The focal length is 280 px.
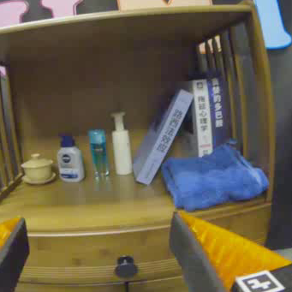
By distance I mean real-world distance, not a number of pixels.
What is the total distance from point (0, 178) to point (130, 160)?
1.112 feet

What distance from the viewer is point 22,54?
1.798ft

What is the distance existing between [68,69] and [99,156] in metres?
0.285

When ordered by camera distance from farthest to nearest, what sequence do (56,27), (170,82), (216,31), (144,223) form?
(170,82) → (216,31) → (144,223) → (56,27)

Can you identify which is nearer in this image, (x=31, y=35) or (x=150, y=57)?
(x=31, y=35)

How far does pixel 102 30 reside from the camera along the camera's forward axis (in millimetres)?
452

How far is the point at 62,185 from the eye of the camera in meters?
0.684

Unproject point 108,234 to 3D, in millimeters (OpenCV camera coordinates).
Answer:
(-57, 169, 441)

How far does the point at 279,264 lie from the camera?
0.093 metres

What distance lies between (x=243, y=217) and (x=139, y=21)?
1.421ft

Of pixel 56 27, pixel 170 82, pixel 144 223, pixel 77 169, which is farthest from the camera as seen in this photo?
pixel 170 82

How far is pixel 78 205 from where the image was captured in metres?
0.556

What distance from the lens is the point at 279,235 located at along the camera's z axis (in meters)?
1.036

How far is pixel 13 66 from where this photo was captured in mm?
679

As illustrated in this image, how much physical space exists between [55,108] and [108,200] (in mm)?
344

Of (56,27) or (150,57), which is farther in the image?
(150,57)

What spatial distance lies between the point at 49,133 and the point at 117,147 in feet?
0.657

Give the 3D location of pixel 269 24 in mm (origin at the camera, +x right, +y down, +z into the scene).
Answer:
(452, -459, 824)

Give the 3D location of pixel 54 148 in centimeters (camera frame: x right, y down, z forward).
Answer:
(-25.6, 1.2, 76.1)

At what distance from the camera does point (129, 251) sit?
45.5cm

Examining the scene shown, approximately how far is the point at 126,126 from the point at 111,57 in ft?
0.737

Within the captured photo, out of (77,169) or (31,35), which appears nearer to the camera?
(31,35)

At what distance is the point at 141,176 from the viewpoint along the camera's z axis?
63.9 cm
